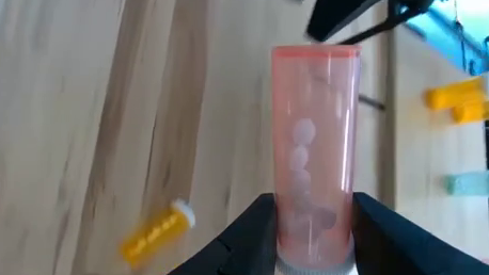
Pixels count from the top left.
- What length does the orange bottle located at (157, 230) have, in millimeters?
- 68 mm
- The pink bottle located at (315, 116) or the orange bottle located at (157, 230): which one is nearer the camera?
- the pink bottle
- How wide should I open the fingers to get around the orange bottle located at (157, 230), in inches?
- 1.1 in
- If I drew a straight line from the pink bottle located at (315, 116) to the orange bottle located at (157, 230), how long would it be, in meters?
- 0.253 m
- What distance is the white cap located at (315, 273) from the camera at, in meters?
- 0.096 m
